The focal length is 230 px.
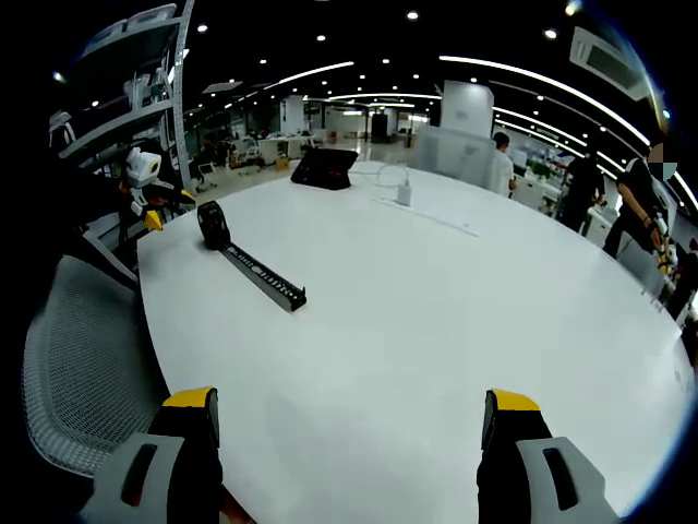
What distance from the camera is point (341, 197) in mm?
581

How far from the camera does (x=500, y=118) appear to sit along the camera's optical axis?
3.825 metres

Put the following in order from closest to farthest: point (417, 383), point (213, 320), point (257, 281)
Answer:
point (417, 383)
point (213, 320)
point (257, 281)

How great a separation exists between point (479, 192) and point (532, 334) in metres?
0.653

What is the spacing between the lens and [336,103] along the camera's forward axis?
4782 mm

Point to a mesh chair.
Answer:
(75,361)

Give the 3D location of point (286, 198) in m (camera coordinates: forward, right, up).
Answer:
(0.585, -0.175, 0.218)

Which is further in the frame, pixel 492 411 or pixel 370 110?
pixel 370 110

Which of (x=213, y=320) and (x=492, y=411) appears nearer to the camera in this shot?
(x=492, y=411)

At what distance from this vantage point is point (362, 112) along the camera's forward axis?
481.3cm

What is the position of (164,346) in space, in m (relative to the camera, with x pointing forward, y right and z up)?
(0.216, -0.239, -0.087)

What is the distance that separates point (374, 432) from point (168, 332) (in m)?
0.280

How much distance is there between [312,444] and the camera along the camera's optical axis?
15.3 centimetres

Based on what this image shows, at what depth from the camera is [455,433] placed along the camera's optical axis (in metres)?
0.155

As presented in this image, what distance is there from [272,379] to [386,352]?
118 mm

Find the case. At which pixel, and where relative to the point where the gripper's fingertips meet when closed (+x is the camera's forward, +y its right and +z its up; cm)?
(213,224), offset (25.0, -26.5, 16.5)

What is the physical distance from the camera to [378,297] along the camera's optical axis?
0.290 m

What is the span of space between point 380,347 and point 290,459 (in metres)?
0.142

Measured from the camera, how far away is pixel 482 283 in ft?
1.028
